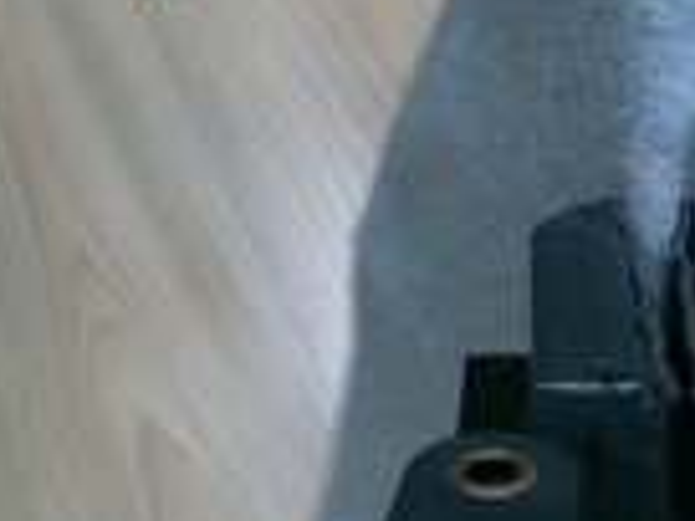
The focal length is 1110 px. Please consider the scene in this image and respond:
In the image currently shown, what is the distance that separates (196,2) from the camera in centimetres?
47.3

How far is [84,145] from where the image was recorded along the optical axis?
43.5 centimetres

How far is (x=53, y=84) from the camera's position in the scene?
453 mm

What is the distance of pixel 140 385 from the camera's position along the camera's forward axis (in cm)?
37.7

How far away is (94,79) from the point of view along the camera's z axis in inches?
17.83

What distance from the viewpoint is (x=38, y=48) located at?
46.4cm

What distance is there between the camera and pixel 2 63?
46.0 cm

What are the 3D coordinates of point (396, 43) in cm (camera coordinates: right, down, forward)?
(2.1, -8.8, 45.3)

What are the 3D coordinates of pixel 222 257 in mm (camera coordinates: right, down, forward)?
(-41, -1, 402)

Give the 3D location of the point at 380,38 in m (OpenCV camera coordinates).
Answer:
(0.015, -0.091, 0.455)

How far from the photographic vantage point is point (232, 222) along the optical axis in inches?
16.14

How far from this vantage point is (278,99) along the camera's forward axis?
17.31 inches
